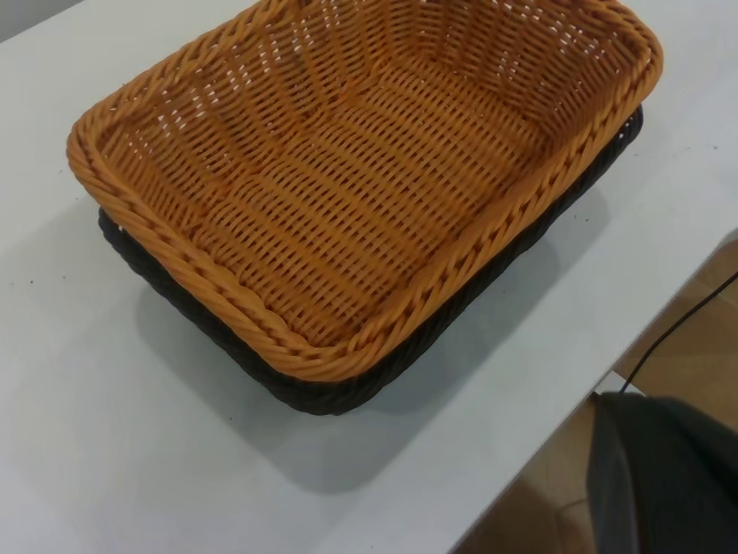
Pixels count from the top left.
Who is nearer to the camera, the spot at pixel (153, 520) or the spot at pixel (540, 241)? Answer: The nearer one is the spot at pixel (153, 520).
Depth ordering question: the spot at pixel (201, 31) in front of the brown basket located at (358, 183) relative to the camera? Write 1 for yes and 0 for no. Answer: 0
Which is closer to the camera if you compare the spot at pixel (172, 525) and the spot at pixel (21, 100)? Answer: That would be the spot at pixel (172, 525).
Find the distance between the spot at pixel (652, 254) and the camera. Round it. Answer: Roughly 51 cm.
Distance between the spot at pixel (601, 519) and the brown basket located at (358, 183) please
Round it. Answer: Roughly 36 cm in a straight line.
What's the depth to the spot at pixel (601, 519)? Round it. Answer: Approximately 12 cm.
